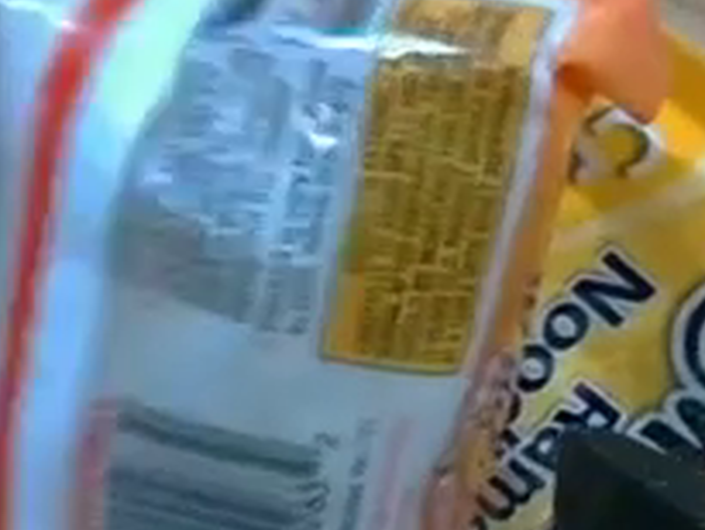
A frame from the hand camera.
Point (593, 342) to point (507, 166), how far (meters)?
0.052m.
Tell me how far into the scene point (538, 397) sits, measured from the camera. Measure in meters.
0.157m.
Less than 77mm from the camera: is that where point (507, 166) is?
No.
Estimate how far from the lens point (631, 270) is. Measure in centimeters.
15.1cm.
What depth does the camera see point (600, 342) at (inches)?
6.1in.
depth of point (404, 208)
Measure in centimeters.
10.9cm.
